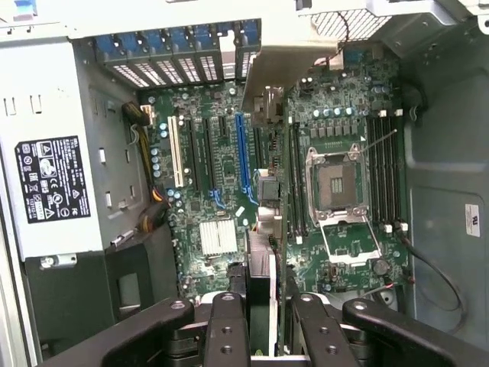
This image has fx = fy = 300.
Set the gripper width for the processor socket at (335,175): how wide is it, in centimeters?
7.7 cm

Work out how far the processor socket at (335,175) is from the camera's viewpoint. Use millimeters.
383 mm

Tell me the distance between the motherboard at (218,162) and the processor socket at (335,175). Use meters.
0.149 m

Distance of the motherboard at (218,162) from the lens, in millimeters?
380 mm

